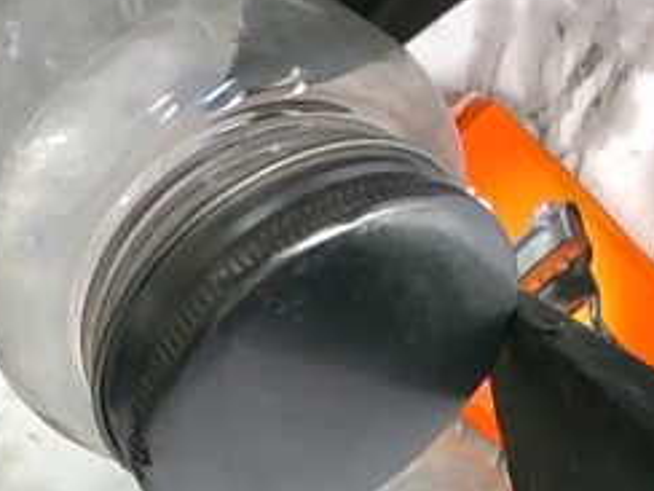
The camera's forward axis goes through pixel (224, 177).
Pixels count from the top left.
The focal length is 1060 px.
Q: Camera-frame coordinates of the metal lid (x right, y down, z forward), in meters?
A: (0.011, 0.016, 0.119)
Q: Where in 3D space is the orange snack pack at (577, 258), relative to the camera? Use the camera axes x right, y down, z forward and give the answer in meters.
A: (0.142, 0.033, 0.422)
